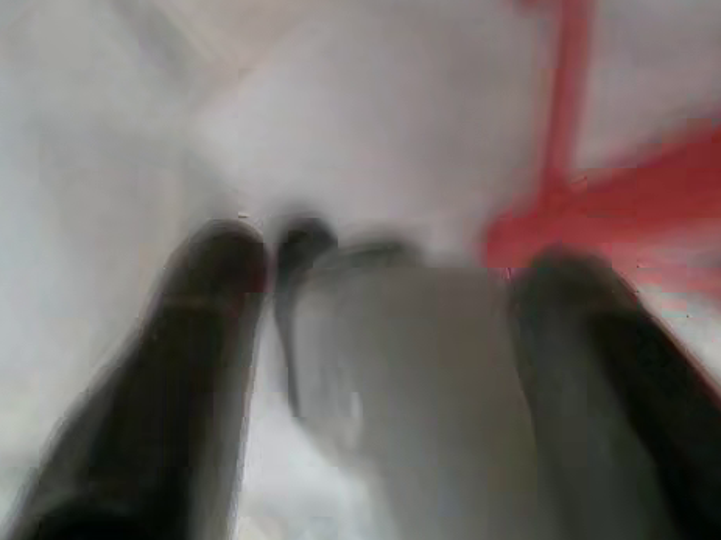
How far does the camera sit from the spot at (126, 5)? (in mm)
639 mm
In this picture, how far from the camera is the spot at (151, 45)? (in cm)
64 cm
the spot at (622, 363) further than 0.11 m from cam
nope
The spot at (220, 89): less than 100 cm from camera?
yep
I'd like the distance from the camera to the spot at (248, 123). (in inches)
26 in
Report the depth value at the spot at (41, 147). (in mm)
633 mm
